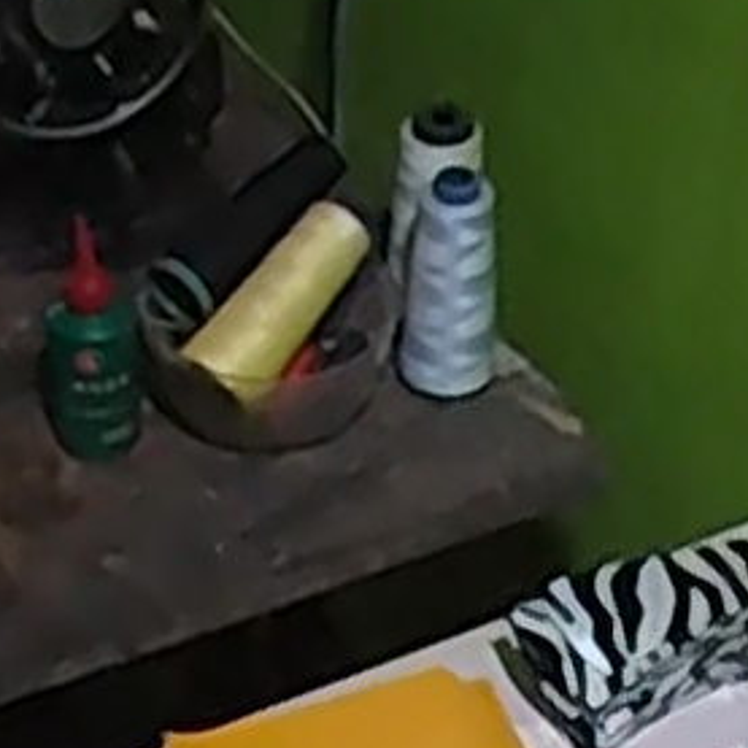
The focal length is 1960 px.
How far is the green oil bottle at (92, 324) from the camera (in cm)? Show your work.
Edge pixels: (84, 217), (84, 461)
Actual size ≈ 11.2 cm
Size in pixels = 461 - 217 = 244 px
Distance from the camera = focal length × actual size / size in pixels = 1960 × 11.2 / 244 = 90.0 cm
